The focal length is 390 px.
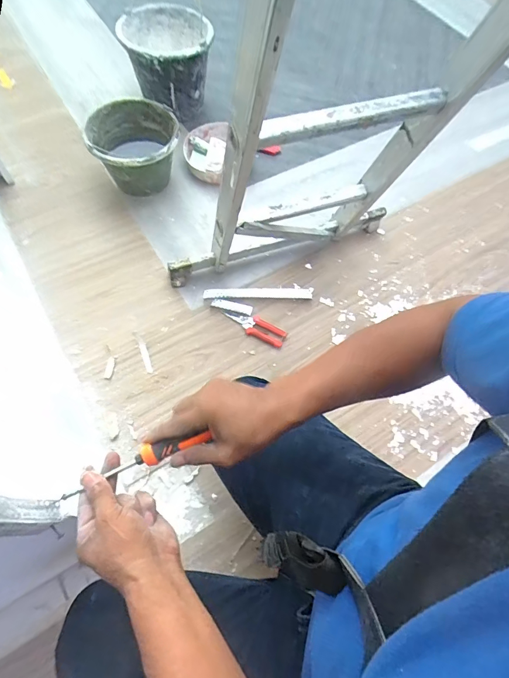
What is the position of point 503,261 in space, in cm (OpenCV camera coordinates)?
(69.1, -21.5, 108.3)

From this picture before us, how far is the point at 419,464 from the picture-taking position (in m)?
0.839

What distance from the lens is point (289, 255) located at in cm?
103.6

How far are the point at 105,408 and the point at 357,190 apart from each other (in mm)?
734

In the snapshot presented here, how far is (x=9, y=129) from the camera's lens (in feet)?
3.478

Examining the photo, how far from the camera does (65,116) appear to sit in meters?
1.227

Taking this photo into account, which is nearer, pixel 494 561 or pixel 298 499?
pixel 494 561

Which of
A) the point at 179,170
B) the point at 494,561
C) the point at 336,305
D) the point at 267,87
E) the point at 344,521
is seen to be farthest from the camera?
the point at 179,170

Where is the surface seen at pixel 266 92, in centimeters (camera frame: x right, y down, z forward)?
(1.4, -28.2, 44.6)

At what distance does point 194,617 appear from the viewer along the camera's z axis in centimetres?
34.7

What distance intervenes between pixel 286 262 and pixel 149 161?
428mm

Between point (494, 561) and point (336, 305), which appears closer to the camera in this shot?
point (494, 561)

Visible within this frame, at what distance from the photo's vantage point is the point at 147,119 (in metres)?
1.067

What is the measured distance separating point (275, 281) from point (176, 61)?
648 millimetres

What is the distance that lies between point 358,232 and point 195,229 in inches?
18.10

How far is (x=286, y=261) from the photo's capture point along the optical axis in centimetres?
104.4

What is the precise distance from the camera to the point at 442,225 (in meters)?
1.120

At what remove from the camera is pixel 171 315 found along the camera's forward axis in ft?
3.135

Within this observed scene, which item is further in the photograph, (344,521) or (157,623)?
(344,521)

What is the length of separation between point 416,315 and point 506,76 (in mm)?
1469

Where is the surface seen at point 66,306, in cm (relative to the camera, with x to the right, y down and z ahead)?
(-46.5, -8.0, 96.5)

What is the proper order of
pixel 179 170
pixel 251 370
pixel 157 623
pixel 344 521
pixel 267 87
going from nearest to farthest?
pixel 157 623 < pixel 267 87 < pixel 344 521 < pixel 251 370 < pixel 179 170

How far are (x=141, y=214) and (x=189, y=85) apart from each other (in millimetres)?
425
